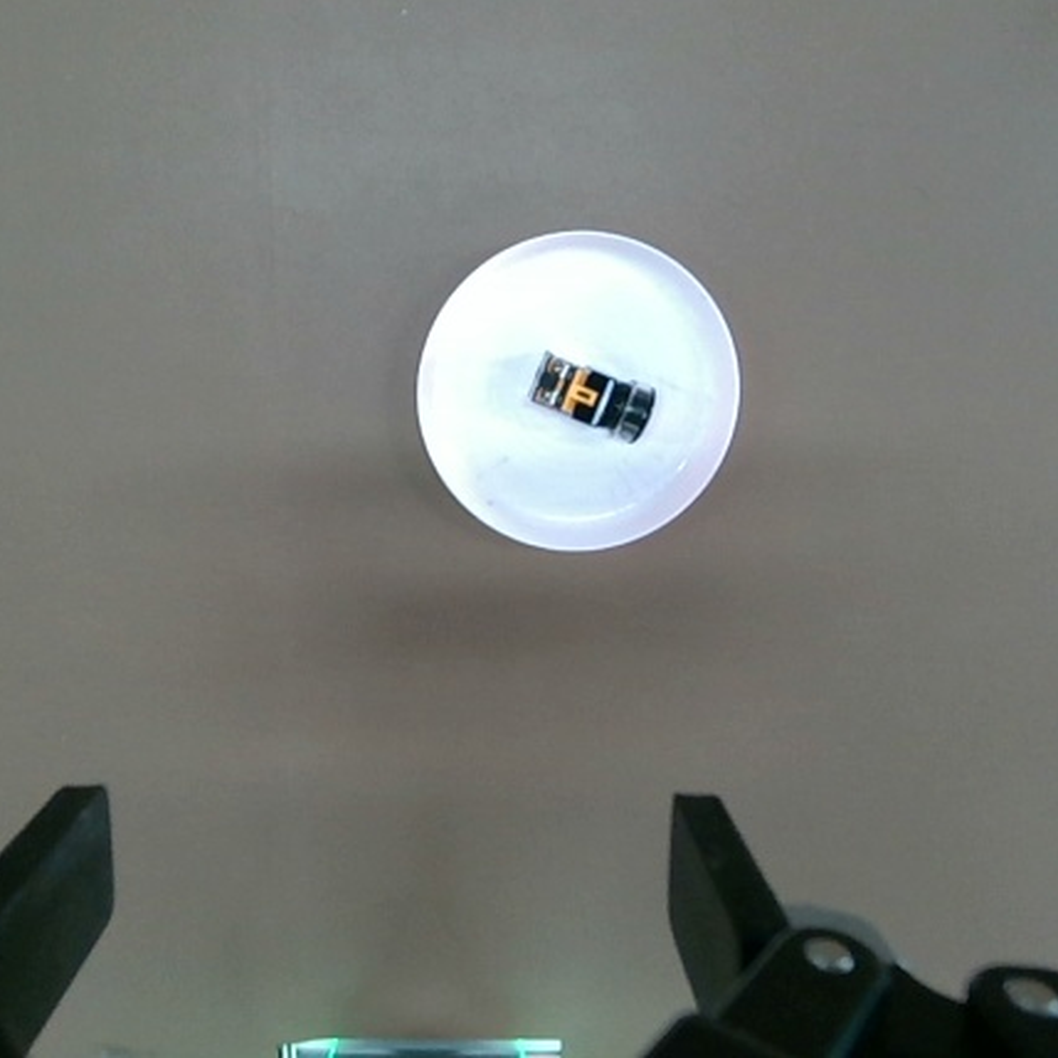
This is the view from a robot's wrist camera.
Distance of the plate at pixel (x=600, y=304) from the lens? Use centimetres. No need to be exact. 56 cm.
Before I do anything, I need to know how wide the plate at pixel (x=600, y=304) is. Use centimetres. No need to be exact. 19 cm.
